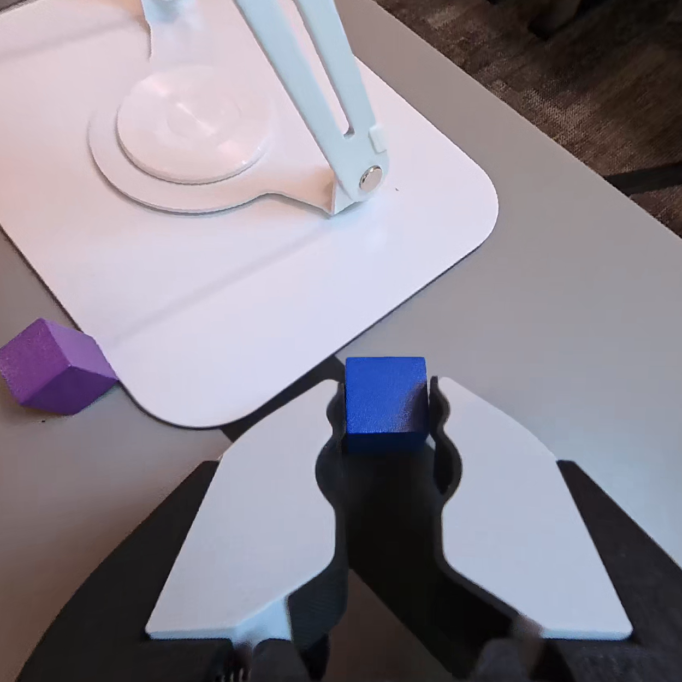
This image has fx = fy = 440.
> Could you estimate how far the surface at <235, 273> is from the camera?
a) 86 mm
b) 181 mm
b)
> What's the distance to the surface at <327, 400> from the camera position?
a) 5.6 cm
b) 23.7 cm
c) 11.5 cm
c)
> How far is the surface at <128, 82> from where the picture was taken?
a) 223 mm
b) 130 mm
a)
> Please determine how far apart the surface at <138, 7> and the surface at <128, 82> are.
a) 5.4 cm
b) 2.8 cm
a)
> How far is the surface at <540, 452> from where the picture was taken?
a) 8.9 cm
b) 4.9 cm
a)
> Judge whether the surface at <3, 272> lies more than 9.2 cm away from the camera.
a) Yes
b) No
a)
